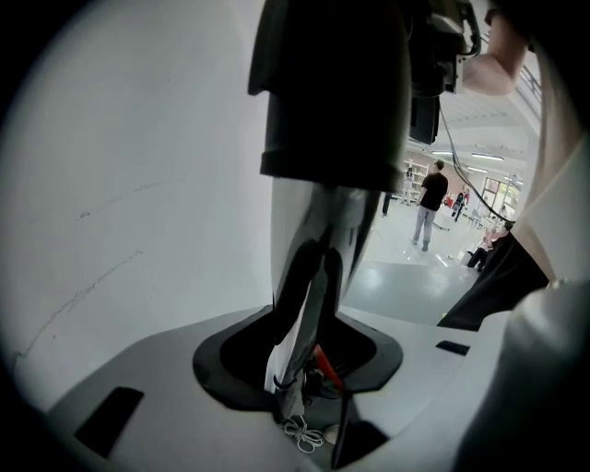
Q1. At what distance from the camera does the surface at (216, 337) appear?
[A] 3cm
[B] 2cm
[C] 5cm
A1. [C] 5cm

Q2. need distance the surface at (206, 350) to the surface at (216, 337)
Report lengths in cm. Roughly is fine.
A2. 1cm

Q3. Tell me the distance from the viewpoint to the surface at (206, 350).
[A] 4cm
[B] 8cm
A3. [A] 4cm

